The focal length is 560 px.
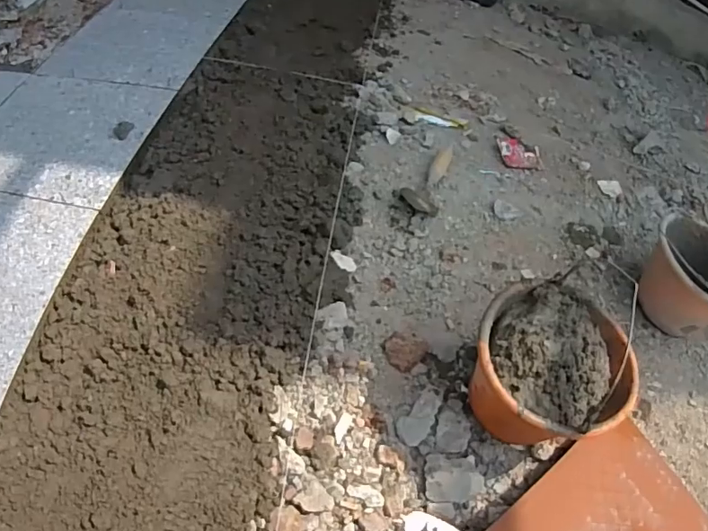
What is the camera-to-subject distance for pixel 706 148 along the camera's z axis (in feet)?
5.411

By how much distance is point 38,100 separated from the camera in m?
1.056

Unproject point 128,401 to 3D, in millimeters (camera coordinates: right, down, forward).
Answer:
(-307, 183, 692)

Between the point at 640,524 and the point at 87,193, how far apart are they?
3.503 feet

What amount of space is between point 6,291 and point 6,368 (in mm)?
140

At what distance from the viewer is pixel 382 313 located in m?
0.925

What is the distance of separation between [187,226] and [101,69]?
564 mm

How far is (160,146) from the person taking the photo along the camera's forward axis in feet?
3.444

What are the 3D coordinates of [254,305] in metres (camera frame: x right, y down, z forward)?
(-0.151, 0.060, 0.833)

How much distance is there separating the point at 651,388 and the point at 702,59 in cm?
229.4

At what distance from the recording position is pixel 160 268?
0.862 m

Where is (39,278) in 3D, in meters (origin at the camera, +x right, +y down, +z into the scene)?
(-0.492, 0.016, 0.765)

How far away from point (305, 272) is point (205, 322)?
0.186 metres

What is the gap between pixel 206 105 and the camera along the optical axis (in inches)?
46.10

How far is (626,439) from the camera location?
809 millimetres

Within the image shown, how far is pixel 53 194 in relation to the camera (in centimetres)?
88.2

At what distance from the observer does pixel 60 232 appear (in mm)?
831
